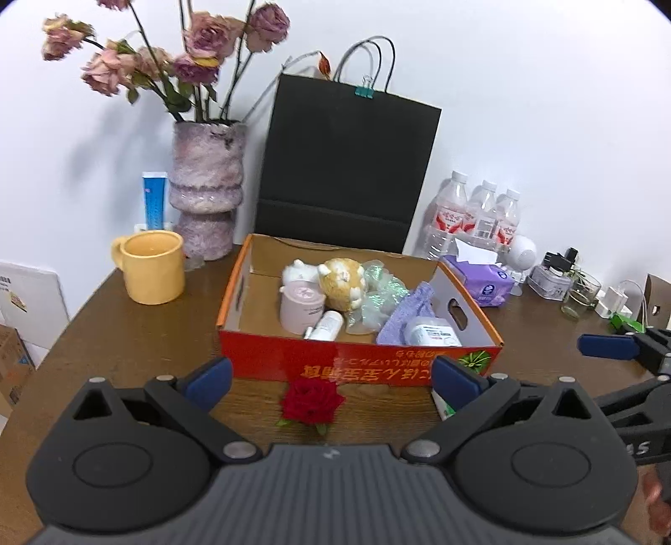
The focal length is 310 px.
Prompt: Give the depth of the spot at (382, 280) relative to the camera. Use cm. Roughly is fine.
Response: 48

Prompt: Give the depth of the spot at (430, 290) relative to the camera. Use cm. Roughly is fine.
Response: 46

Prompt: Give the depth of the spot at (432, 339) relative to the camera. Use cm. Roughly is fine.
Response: 37

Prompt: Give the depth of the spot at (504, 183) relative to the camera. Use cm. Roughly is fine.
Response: 60

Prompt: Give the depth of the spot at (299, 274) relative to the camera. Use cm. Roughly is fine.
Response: 44

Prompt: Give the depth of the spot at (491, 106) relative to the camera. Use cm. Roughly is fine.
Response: 51

